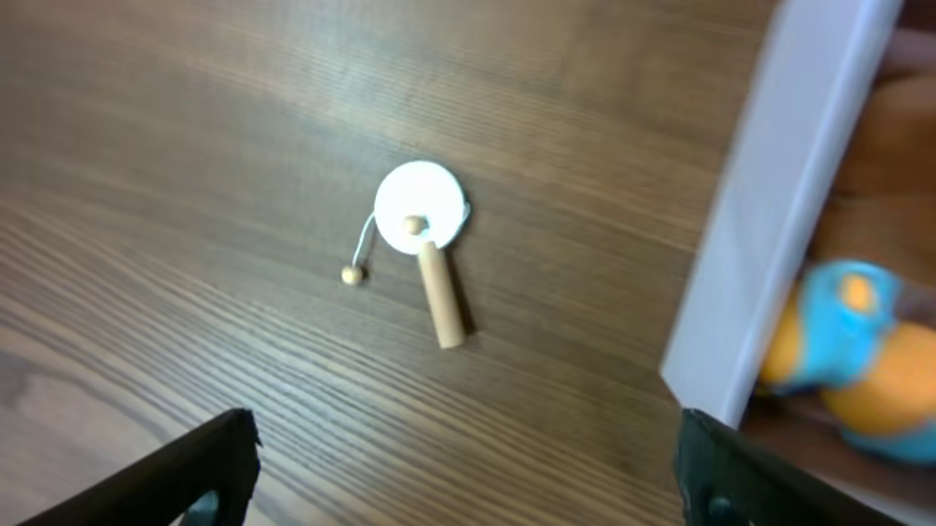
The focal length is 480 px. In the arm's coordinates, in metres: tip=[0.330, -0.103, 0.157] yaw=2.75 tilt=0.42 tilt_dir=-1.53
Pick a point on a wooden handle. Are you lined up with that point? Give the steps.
Wooden handle: at (436, 282)
Where the gripper would land: (524, 302)
Gap right in the picture ≈ -0.046 m
Gap up in the picture ≈ 0.011 m
Picture right, in the arm's axes = (cos(yaw), sin(yaw)) = (cos(2.75), sin(2.75)) = (-0.924, 0.382)
Picture up, in the arm's axes = (-sin(yaw), cos(yaw)) = (-0.382, -0.924)
Move = gap right · picture right + gap up · picture up = -0.046 · (-0.924, 0.382) + 0.011 · (-0.382, -0.924) = (0.038, -0.028) m
Target = tip + move = (0.330, -0.103) + (0.038, -0.028) = (0.368, -0.131) m
Distance to move = √(0.038² + (-0.028)²) = 0.047 m
Lined up (within 0.02 m)? 0.047 ≥ 0.02, so no
